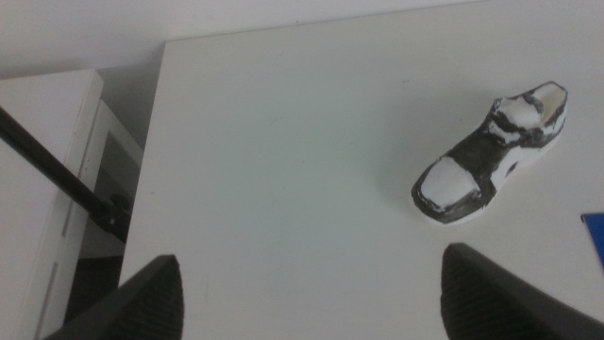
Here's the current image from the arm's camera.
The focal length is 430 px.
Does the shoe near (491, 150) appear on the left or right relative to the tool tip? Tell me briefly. Horizontally, the shoe near (491, 150) is offset from the gripper to the right.
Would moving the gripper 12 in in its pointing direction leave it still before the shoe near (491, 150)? nope
